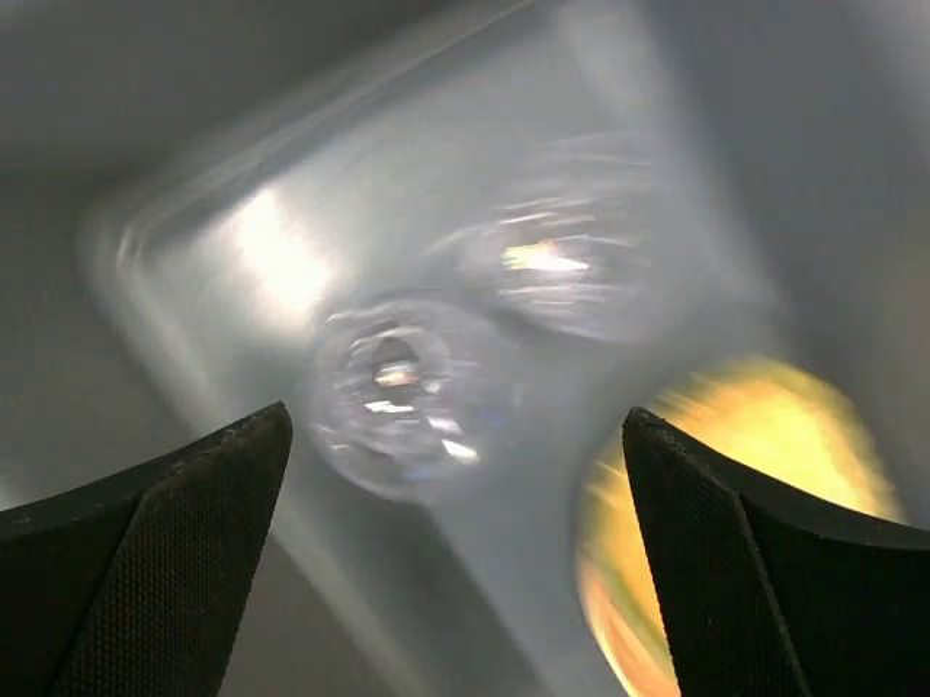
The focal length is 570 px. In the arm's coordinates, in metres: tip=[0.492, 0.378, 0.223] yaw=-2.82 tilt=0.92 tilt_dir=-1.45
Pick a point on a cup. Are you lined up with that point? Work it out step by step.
Cup: pixel (407, 389)
Going straight down, the gripper lands at: (389, 385)
Error right in the picture ≈ 0.010 m
Error up in the picture ≈ -0.003 m
Picture right, in the arm's axes = (cos(yaw), sin(yaw)) = (cos(-2.82), sin(-2.82)) = (-0.949, -0.316)
Picture up, in the arm's axes = (-sin(yaw), cos(yaw)) = (0.316, -0.949)
Move = error right * picture right + error up * picture up = 0.010 * (-0.949, -0.316) + (-0.003) * (0.316, -0.949) = (-0.010, 0.000) m
New position = tip + move = (0.492, 0.378) + (-0.010, 0.000) = (0.482, 0.378) m
Distance to move = sqrt((-0.010)^2 + 0.000^2) = 0.010 m
Lined up (within 0.02 m)? 0.010 < 0.02, so yes
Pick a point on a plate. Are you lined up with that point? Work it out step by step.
Plate: pixel (792, 443)
Going straight down, the gripper lands at: (389, 385)
Error right in the picture ≈ 0.252 m
Error up in the picture ≈ -0.039 m
Picture right, in the arm's axes = (cos(yaw), sin(yaw)) = (cos(-2.82), sin(-2.82)) = (-0.949, -0.316)
Picture up, in the arm's axes = (-sin(yaw), cos(yaw)) = (0.316, -0.949)
Move = error right * picture right + error up * picture up = 0.252 * (-0.949, -0.316) + (-0.039) * (0.316, -0.949) = (-0.251, -0.043) m
New position = tip + move = (0.492, 0.378) + (-0.251, -0.043) = (0.241, 0.335) m
Distance to move = sqrt((-0.251)^2 + (-0.043)^2) = 0.255 m
Lined up (within 0.02 m)? 0.255 >= 0.02, so no
